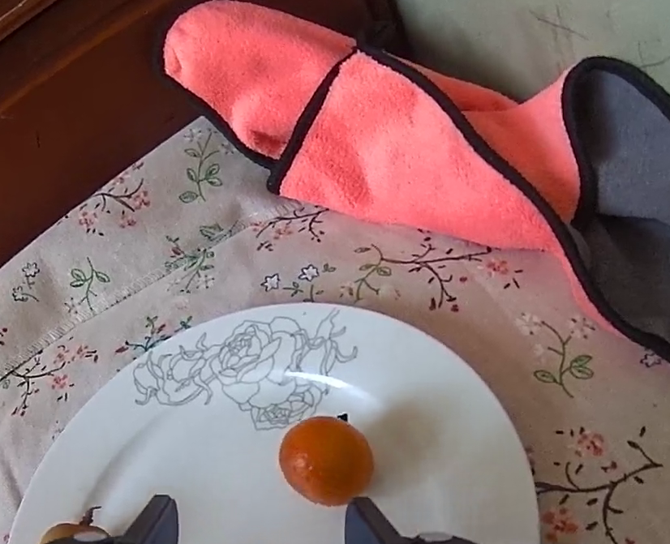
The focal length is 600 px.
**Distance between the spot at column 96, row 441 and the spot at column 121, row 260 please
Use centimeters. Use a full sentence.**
The spot at column 121, row 260 lies at a distance from the spot at column 96, row 441 of about 11.2 cm.

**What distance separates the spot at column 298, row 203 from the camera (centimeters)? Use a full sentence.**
The camera sees the spot at column 298, row 203 at a depth of 33.1 cm.

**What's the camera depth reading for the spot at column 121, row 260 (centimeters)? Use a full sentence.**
Seen from the camera, the spot at column 121, row 260 lies at a depth of 31.5 cm.

